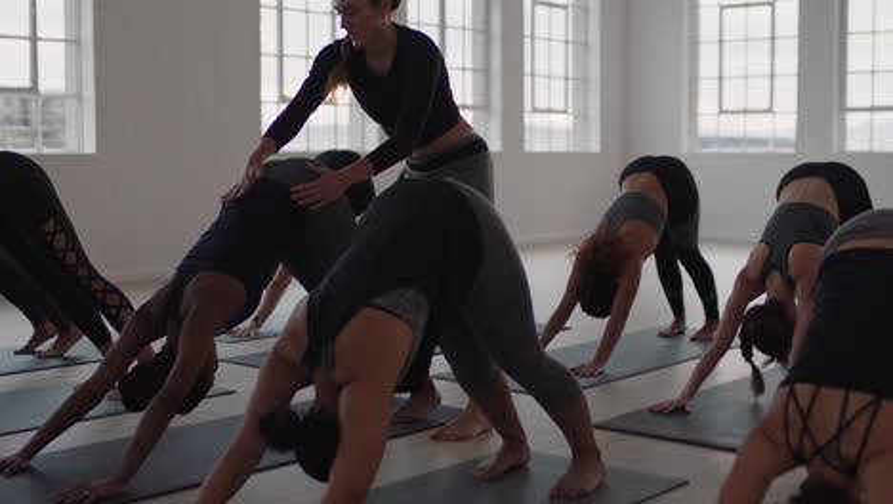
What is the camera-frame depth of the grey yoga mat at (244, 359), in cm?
470.7
